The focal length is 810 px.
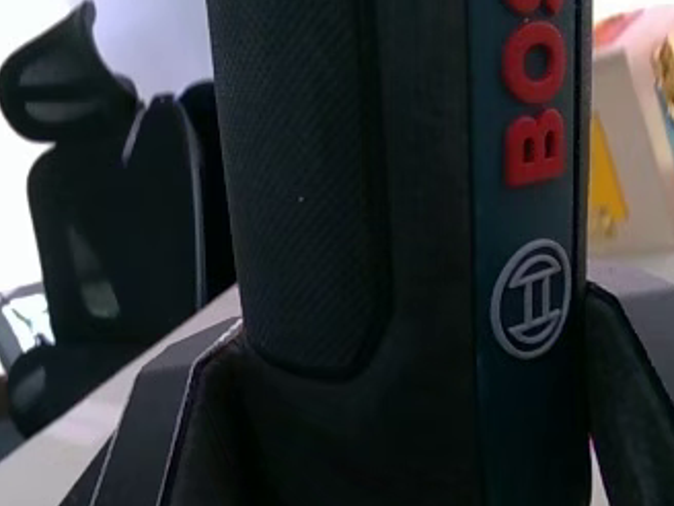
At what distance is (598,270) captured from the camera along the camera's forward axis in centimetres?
8.4

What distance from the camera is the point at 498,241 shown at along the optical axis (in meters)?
0.071

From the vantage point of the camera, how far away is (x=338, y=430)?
0.253 feet

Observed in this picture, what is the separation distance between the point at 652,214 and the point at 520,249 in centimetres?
55.7

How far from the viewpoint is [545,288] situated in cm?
7.5

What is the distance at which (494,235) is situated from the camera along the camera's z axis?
7.1 cm

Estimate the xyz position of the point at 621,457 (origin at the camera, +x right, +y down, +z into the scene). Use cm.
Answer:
(2.7, 1.9, 7.4)

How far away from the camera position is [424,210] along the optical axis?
69mm

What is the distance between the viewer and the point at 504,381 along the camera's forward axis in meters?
0.075

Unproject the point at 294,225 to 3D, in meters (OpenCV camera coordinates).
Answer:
(-0.004, -0.002, 0.073)

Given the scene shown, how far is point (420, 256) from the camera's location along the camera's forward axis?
70 millimetres

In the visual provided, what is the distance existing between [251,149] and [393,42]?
0.017 metres

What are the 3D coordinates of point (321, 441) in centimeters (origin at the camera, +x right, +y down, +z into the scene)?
(-0.2, 1.9, 7.8)

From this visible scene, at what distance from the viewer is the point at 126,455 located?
70 mm

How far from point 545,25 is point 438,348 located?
0.096ft

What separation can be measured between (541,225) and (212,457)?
37 millimetres

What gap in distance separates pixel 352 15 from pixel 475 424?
38mm

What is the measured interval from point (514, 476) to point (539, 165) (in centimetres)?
3.1
